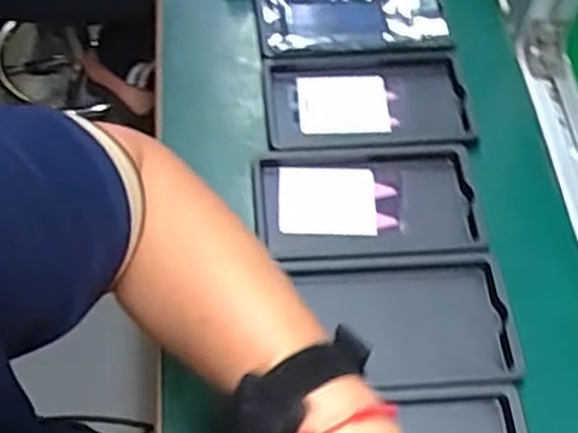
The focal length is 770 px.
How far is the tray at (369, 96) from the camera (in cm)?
61.1
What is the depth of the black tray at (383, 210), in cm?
56.0
